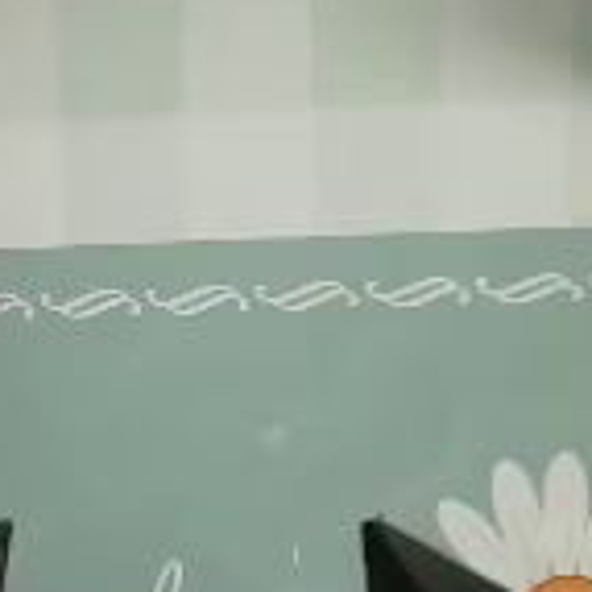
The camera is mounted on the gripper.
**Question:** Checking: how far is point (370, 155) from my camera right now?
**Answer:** approximately 311 mm

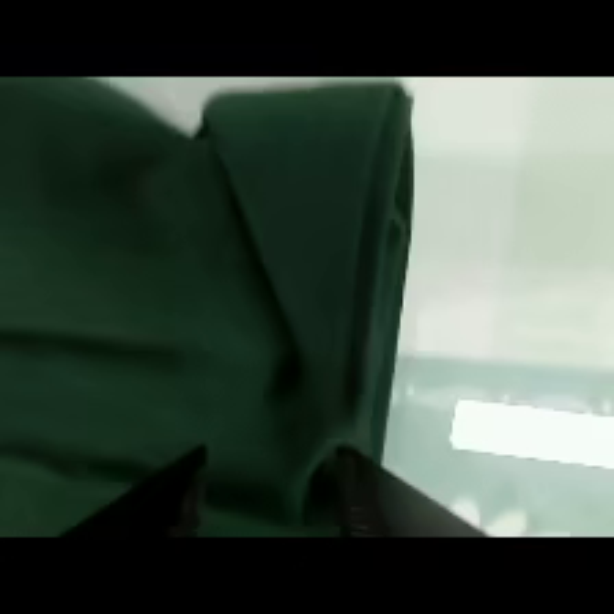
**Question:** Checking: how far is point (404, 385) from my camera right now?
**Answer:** approximately 246 mm

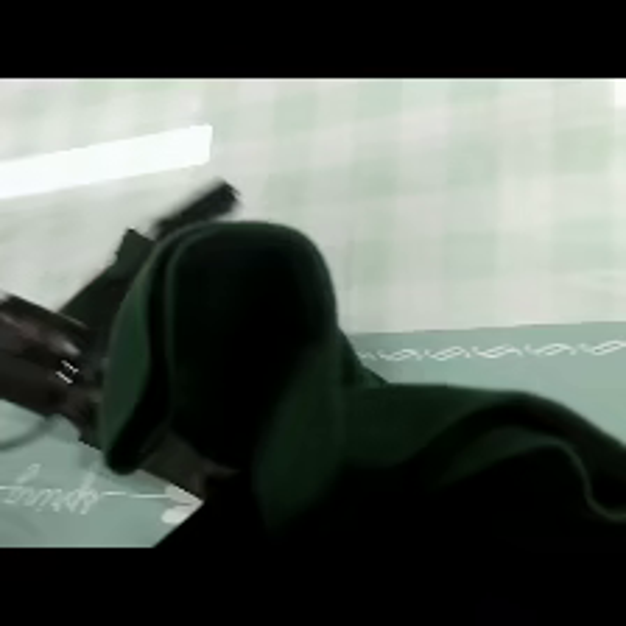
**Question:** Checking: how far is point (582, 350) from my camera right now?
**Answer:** approximately 434 mm

